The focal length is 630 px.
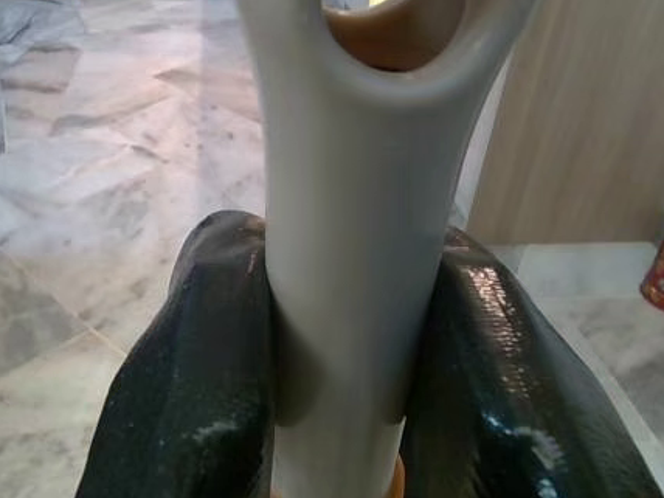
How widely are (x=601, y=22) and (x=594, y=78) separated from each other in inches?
3.99

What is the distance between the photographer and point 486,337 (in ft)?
0.232

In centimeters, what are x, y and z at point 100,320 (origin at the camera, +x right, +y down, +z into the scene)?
(-38.9, 11.9, 103.8)

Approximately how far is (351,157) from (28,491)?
0.922 metres

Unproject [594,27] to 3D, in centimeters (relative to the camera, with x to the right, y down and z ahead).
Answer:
(44.2, -37.5, 106.4)

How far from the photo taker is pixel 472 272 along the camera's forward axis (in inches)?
3.06

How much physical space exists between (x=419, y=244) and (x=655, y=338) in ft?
4.005

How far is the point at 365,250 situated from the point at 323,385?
0.83 inches

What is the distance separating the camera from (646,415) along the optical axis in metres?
1.013

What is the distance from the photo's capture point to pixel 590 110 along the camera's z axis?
116.4 centimetres

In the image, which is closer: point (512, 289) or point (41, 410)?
point (512, 289)

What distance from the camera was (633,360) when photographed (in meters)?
1.099

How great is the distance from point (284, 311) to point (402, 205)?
0.019 meters

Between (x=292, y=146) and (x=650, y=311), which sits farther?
(x=650, y=311)

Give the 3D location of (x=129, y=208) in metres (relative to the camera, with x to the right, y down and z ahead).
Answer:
(-0.422, -0.084, 1.279)

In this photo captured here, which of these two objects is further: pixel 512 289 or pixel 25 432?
pixel 25 432

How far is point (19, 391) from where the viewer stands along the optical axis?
919 millimetres

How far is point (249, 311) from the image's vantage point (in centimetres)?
6.7

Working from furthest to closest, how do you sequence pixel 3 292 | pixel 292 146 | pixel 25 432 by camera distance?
pixel 3 292 > pixel 25 432 > pixel 292 146

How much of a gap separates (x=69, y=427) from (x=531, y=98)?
929mm

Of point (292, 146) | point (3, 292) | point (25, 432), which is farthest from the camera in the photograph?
point (3, 292)

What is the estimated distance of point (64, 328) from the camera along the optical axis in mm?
1018

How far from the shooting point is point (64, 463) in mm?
853
